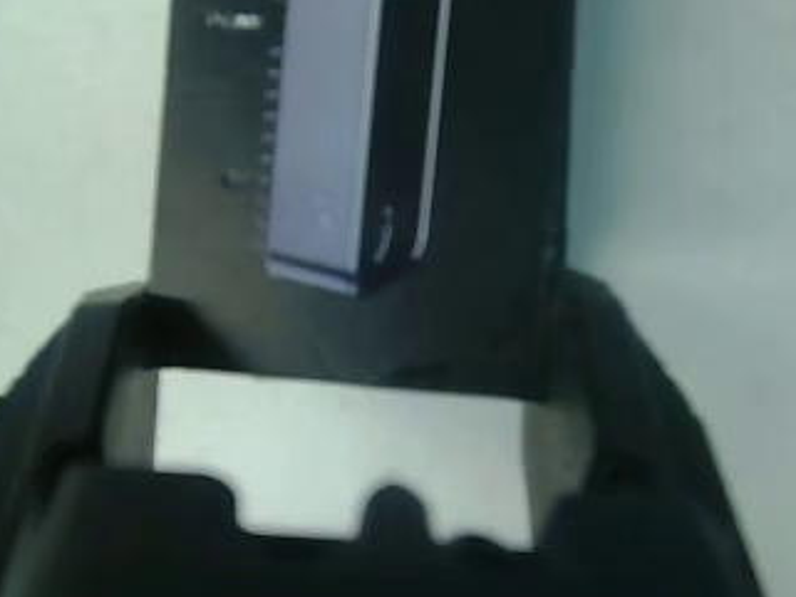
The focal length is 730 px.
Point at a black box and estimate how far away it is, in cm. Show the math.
Position in the image: (360, 224)
Opposite edges: (171, 46), (569, 76)
Apparent size = √((569 − 171)² + (76 − 46)²) = 399 px
Actual size ≈ 5.7 cm
Distance = focal length × actual size / apparent size = 730 × 5.7 / 399 = 10.4 cm
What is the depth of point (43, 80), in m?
0.171
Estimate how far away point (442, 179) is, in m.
0.103
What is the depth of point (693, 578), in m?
0.054
